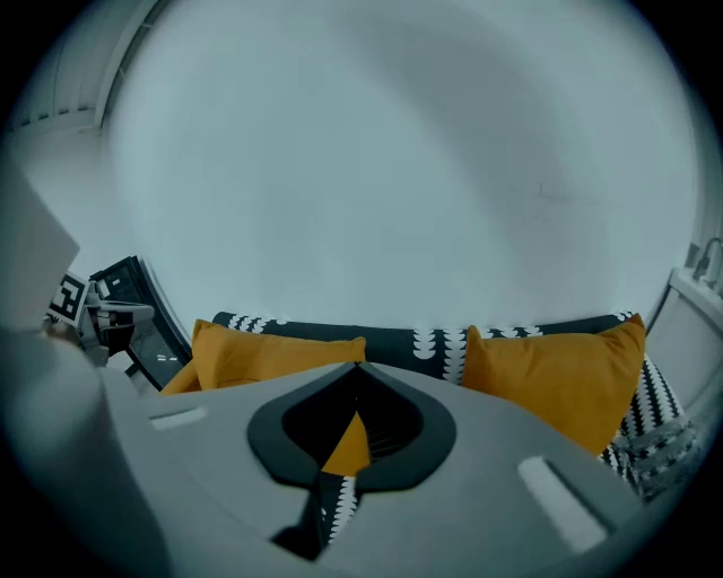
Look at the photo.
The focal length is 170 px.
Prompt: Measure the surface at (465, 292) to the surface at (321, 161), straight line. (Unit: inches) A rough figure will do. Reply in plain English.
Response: In the real scene, the surface at (465, 292) and the surface at (321, 161) are separated by 15 inches, point to point.

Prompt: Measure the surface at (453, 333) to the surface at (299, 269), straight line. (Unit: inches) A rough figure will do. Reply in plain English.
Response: In the real scene, the surface at (453, 333) and the surface at (299, 269) are separated by 15 inches, point to point.

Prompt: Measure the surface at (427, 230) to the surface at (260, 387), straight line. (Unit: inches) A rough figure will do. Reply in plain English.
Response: In the real scene, the surface at (427, 230) and the surface at (260, 387) are separated by 12 inches, point to point.

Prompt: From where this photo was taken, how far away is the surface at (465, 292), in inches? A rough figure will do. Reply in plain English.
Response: From where the picture was taken, the surface at (465, 292) is about 13 inches away.

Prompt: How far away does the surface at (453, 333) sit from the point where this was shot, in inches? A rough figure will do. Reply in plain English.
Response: Measured from the camera, the surface at (453, 333) is 13 inches away.

